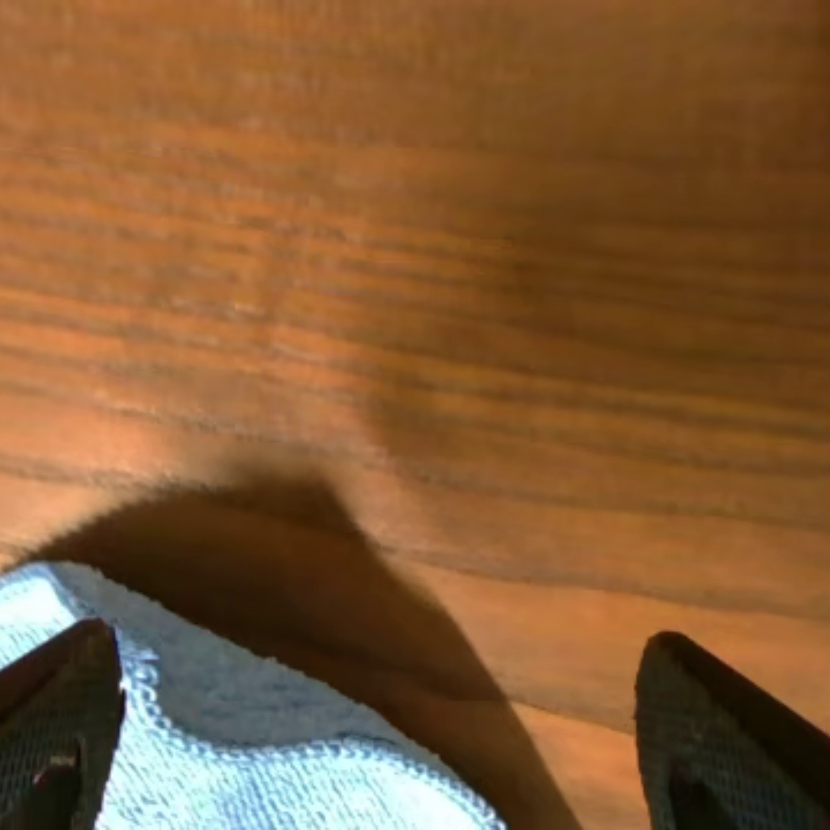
With the gripper as reference, the cloth at (252,750) sits to the left.
The approach depth from the fingertips to the cloth at (252,750) is about 0.031 m.
According to the wrist camera, the cloth at (252,750) sits relative to the claw's center line at 0.047 m down.
